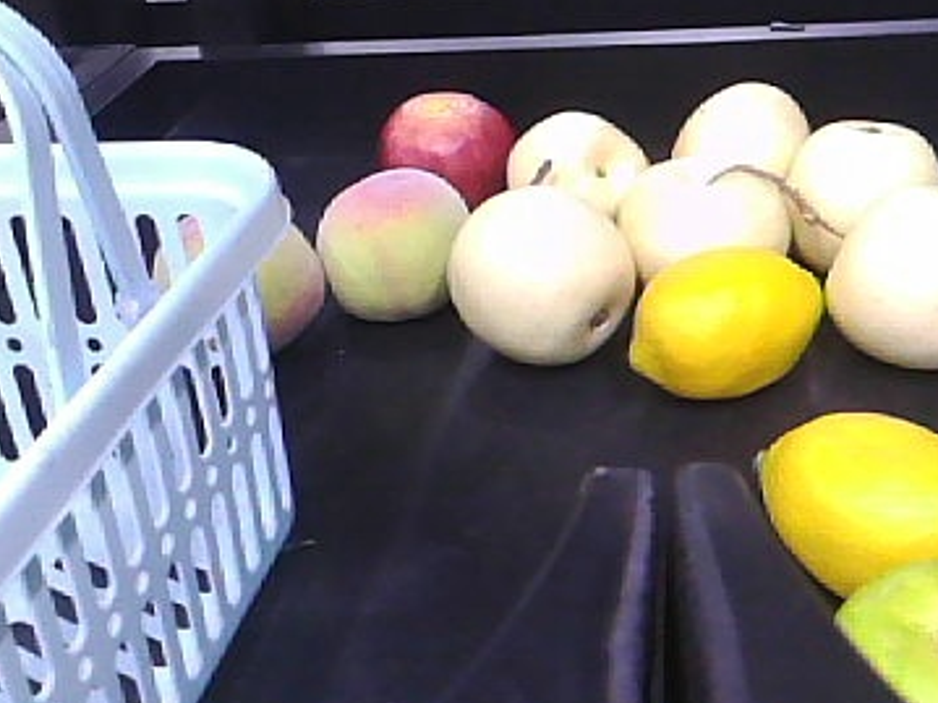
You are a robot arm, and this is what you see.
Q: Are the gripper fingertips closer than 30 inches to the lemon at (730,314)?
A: yep
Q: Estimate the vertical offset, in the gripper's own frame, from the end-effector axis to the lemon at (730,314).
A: down by 155 millimeters
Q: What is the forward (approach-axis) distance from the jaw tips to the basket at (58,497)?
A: 178 millimeters
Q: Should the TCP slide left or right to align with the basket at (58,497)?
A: left
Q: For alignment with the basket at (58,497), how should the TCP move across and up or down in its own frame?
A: left by 145 millimeters / down by 104 millimeters
